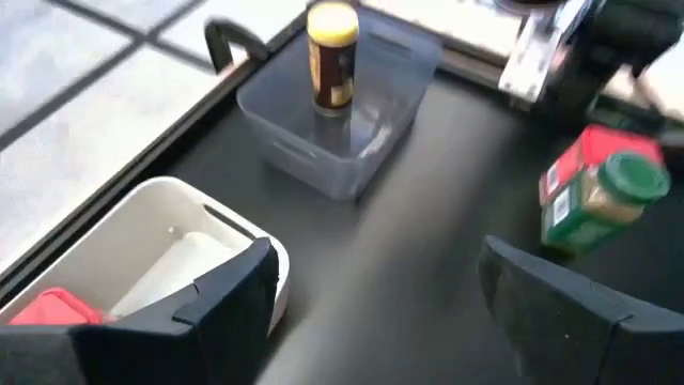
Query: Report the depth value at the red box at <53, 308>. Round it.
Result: The red box at <53, 308> sits about 20 cm away.
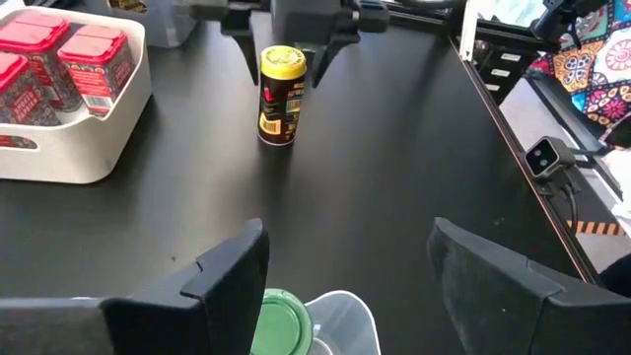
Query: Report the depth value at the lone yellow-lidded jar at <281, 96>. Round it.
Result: The lone yellow-lidded jar at <281, 96> sits about 34 cm away.
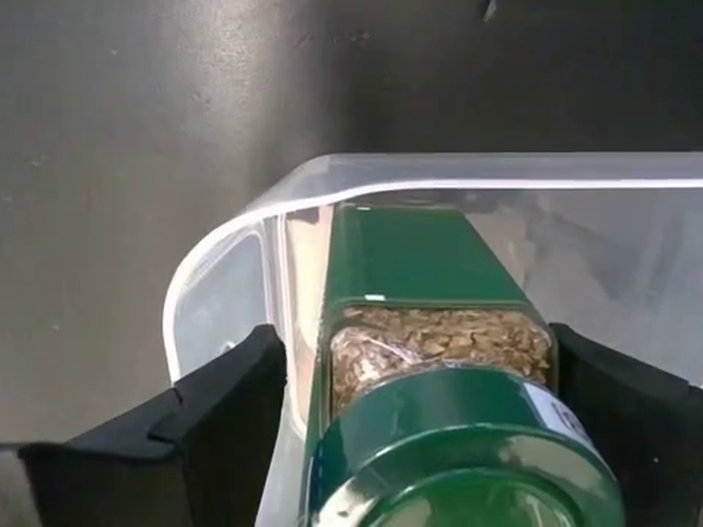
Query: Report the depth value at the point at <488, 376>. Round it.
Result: The point at <488, 376> sits about 7 cm away.
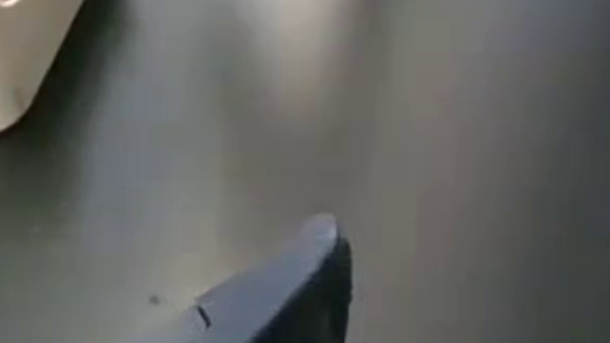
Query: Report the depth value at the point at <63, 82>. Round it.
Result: The point at <63, 82> sits about 39 cm away.
